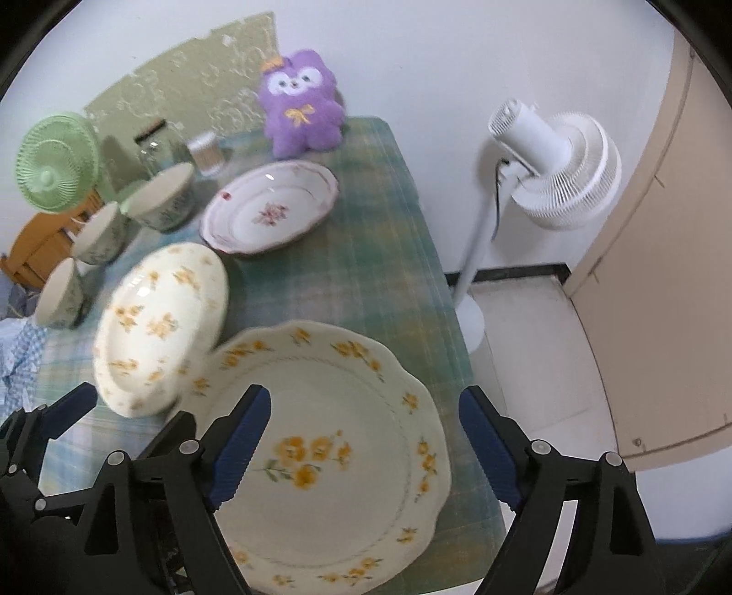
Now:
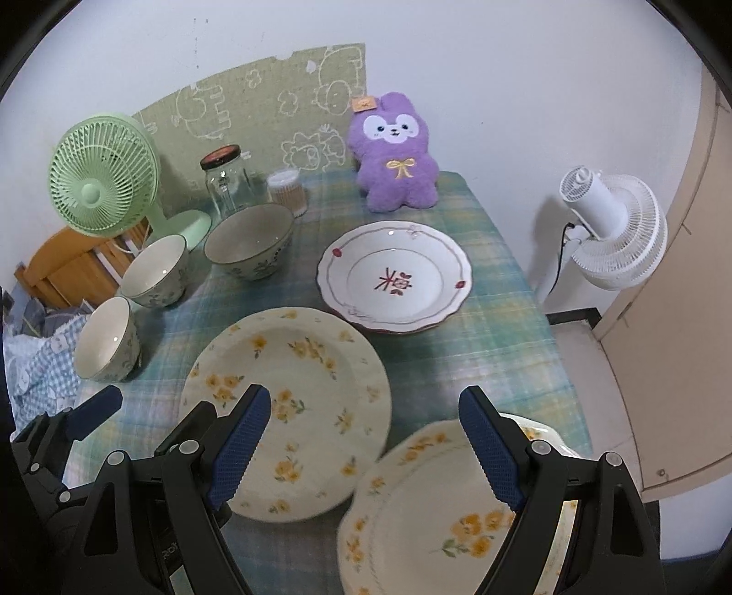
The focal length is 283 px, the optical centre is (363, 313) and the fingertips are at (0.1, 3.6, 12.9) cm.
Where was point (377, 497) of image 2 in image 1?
[203, 399]
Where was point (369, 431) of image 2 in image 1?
[204, 337]
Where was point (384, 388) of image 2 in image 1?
[223, 300]
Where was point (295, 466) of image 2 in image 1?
[162, 375]
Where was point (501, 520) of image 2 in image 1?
[330, 451]
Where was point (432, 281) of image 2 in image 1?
[304, 209]
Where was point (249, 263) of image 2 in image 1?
[154, 214]
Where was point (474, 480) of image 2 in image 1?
[299, 397]
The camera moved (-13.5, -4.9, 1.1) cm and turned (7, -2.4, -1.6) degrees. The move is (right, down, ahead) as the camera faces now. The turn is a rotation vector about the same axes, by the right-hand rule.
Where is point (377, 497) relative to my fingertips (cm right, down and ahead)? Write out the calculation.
Same point in image 1: (203, 399)
Lens distortion: too large to triangulate
Depth by eye ≈ 17.8 cm
Right of the camera ≈ 1.0 cm
Down from the camera ≈ 13.7 cm
From the fingertips = (right, down, depth) − fingertips = (1.0, 13.7, 17.8) − (0.1, 3.6, 12.9) = (0.9, 10.1, 4.9) cm
Between the fingers? no
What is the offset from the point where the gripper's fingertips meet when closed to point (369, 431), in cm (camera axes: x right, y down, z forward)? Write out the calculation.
Same point in image 1: (204, 337)
Lens distortion: too large to triangulate
Depth by eye ≈ 20.6 cm
Right of the camera ≈ 0.5 cm
Down from the camera ≈ 9.1 cm
From the fingertips = (right, down, depth) − fingertips = (0.5, 9.1, 20.6) − (0.1, 3.6, 12.9) = (0.4, 5.5, 7.7) cm
Between the fingers? no
